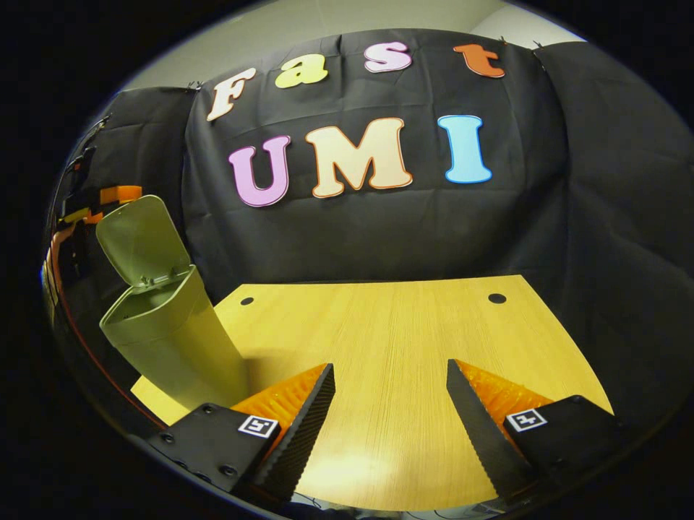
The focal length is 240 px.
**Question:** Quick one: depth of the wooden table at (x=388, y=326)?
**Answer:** About 52.8 centimetres.

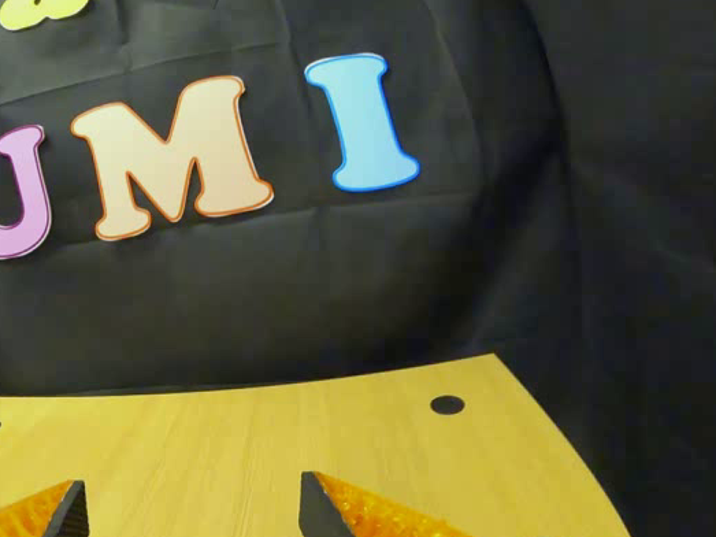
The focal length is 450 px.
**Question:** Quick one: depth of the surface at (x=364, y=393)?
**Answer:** About 69.4 centimetres.

